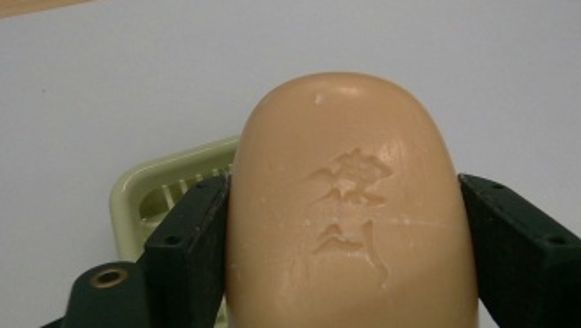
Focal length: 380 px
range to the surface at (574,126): 25.8 centimeters
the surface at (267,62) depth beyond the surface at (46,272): 9.1 centimeters
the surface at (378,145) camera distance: 8.1 centimeters
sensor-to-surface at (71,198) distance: 21.3 centimeters
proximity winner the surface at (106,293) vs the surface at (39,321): The surface at (106,293)
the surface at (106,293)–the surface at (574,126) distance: 30.3 centimeters
